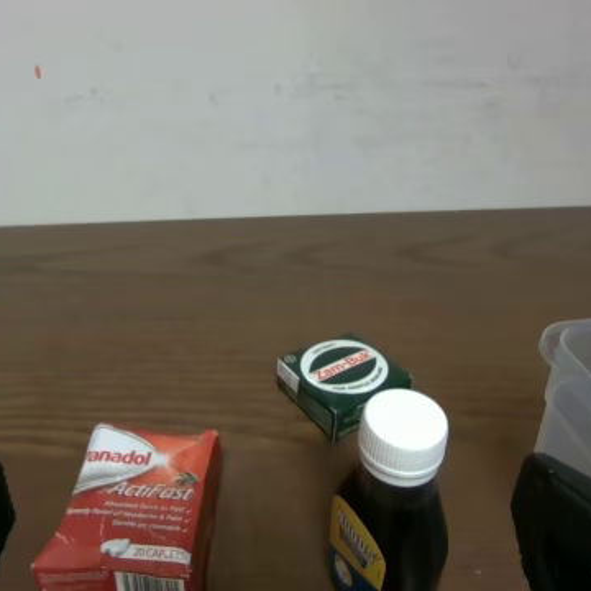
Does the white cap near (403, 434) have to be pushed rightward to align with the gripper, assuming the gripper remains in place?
No
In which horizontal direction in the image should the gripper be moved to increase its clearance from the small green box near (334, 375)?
Left
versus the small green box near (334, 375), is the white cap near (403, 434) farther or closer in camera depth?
Closer
